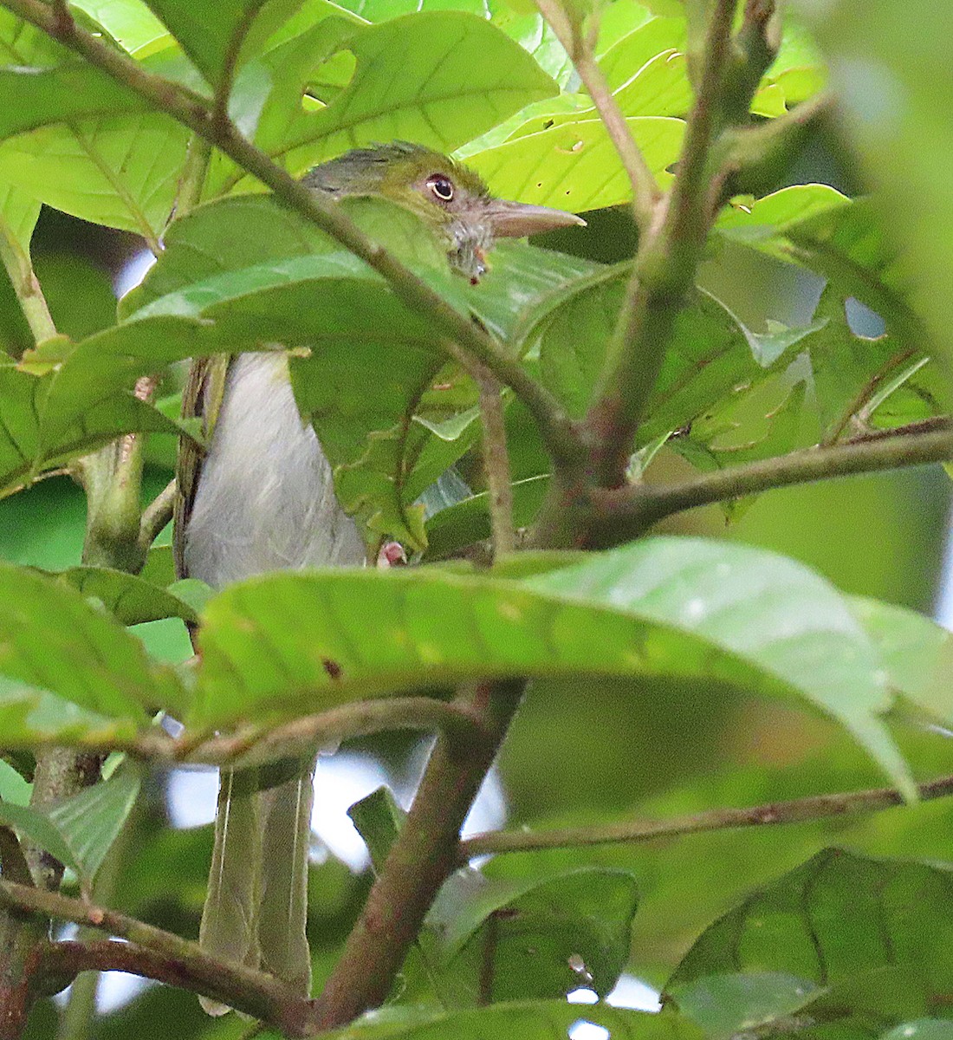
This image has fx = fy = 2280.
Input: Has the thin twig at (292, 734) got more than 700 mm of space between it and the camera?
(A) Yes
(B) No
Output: B
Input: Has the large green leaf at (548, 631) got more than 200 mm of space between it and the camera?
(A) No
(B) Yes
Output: B
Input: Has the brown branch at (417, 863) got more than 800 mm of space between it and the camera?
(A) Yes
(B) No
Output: B
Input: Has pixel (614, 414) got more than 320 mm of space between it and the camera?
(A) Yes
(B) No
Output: A
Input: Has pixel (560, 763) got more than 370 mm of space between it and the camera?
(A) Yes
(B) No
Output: A
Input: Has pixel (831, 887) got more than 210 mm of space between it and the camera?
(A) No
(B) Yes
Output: B
